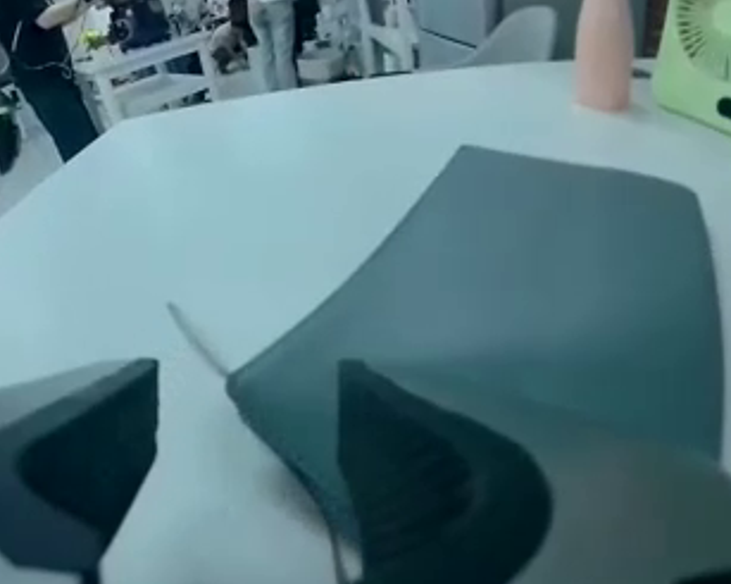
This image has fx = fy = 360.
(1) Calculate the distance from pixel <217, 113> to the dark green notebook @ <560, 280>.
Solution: 42.9 cm or so.
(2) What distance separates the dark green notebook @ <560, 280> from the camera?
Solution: The depth is 17.7 cm.
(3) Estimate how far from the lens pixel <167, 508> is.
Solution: It's about 11.5 cm away.
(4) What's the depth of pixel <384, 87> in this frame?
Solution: Maybe 41.5 cm.
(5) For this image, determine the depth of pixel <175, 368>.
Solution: Depth: 15.4 cm.
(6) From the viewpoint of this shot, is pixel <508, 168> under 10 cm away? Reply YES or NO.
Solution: NO
